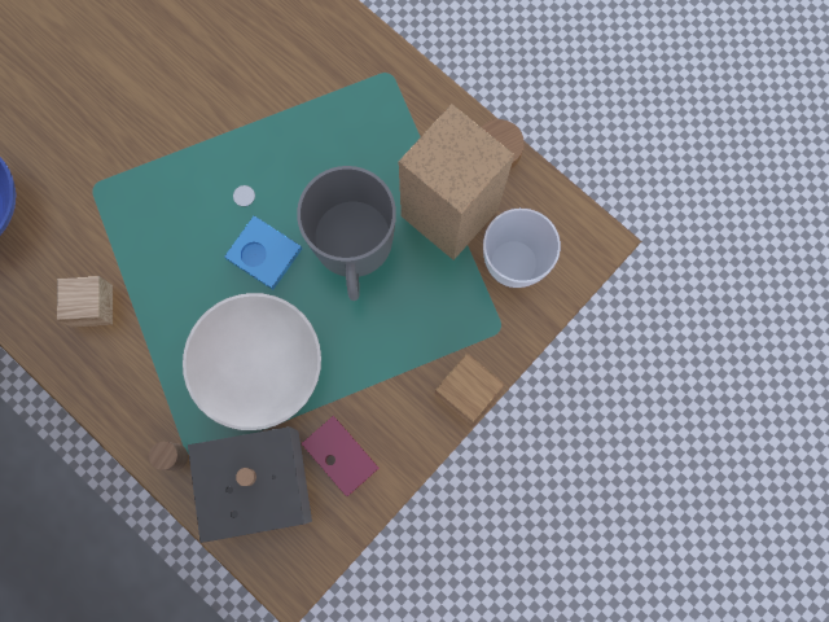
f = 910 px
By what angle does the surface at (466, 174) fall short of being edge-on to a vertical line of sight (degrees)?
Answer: around 90 degrees
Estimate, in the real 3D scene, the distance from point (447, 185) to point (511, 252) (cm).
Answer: around 18 cm
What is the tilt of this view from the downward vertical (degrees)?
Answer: around 11 degrees
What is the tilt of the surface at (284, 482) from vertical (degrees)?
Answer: around 90 degrees
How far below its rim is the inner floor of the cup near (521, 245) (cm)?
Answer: around 7 cm
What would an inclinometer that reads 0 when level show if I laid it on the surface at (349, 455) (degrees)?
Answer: around 0 degrees
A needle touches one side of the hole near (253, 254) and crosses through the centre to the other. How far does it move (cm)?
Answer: around 3 cm
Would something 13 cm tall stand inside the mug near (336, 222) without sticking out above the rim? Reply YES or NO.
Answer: NO
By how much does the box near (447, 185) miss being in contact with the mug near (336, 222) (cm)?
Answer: around 1 cm
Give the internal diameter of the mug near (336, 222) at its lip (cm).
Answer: around 9 cm
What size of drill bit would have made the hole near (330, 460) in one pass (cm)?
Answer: around 1 cm
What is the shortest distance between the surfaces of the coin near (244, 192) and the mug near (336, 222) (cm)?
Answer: around 7 cm
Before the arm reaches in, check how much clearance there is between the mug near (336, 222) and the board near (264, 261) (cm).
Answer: around 1 cm
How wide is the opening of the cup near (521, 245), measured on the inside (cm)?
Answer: around 7 cm
